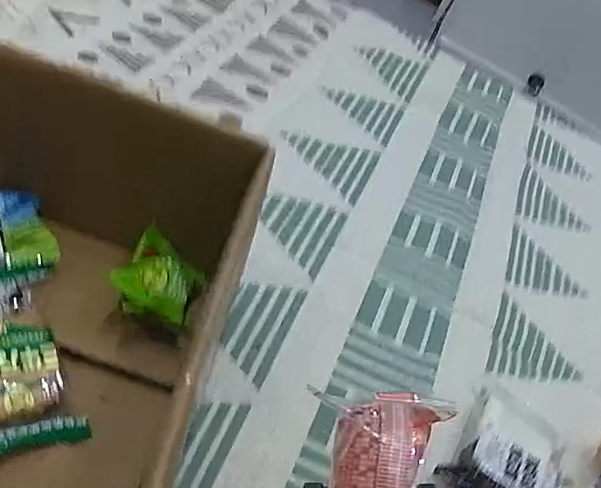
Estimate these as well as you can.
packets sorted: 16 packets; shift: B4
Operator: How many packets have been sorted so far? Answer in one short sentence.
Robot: So far, 16 packets have been sorted.
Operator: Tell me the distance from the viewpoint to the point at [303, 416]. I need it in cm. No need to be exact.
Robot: 30 cm
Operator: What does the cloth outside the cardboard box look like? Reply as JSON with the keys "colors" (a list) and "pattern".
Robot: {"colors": ["white", "green"], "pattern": "striped triangles and bands"}
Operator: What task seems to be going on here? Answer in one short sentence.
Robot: Small wrapped snacks seem to be getting moved into or out of a box.
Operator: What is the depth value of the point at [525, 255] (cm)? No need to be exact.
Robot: 44 cm
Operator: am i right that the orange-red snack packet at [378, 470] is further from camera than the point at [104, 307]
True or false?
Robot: false
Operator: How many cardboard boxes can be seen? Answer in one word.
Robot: One
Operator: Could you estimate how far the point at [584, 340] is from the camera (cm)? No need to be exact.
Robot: 40 cm
